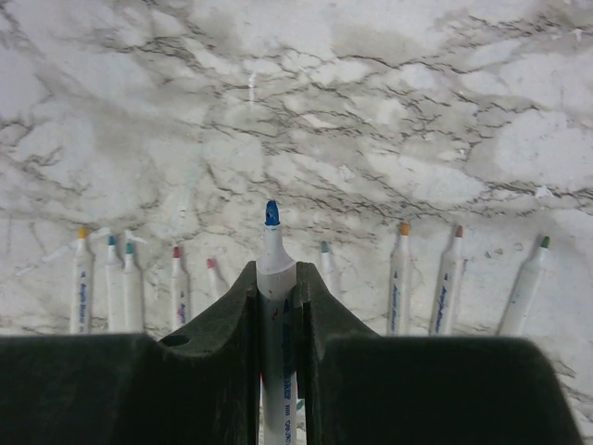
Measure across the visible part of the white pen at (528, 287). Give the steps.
Actual size ~ 1.5 cm
Edges: (516, 283), (537, 291)
Size in the image = sqrt((537 - 516)**2 + (291 - 283)**2) = 22 px
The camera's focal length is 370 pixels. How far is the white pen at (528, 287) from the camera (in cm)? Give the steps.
Depth = focal length * actual size / size in the image = 370 * 1.5 / 22 = 25.2 cm
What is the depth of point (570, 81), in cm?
21.1
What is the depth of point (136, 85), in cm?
23.9
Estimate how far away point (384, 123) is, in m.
0.23
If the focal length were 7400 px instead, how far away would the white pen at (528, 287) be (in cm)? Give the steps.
Depth = focal length * actual size / size in the image = 7400 * 1.5 / 22 = 504.5 cm
